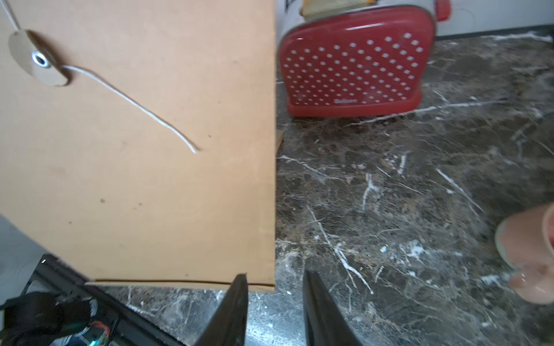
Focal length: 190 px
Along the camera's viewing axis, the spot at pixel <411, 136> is 38 centimetres out.
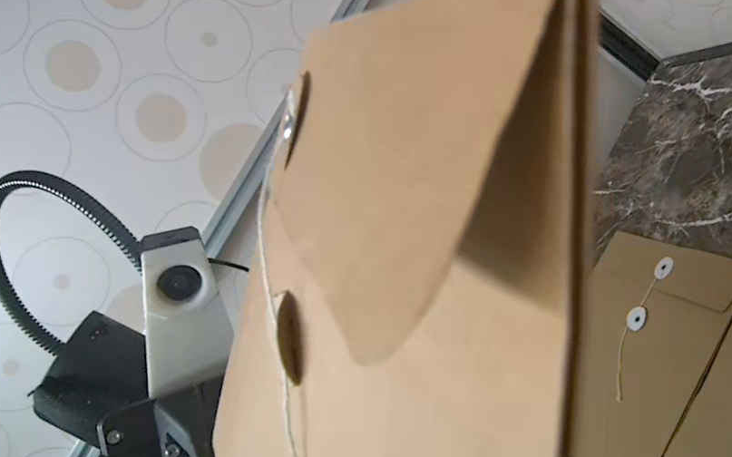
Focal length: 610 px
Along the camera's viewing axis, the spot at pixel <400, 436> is 10 centimetres out.
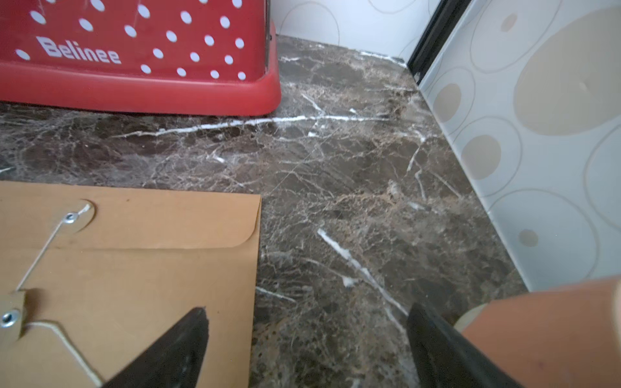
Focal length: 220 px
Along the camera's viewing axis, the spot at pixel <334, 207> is 19 centimetres out.
